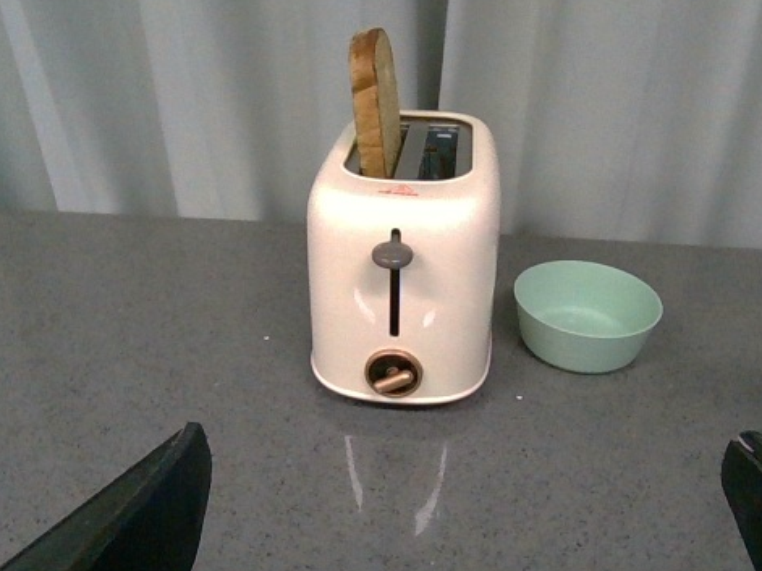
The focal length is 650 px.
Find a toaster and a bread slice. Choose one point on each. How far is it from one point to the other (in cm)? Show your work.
Toaster: at (402, 248), depth ≈ 38.0 cm
Bread slice: at (374, 83), depth ≈ 42.2 cm
Gap in the image plane ≈ 11.4 cm
Depth gap = 42.2 − 38.0 = 4.2 cm
Total distance = √(gap in the image plane² + depth gap²) = √(11.4² + 4.2²) = 12.1 cm
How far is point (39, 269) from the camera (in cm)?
65.0
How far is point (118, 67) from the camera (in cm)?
67.6
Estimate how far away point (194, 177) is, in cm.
72.4
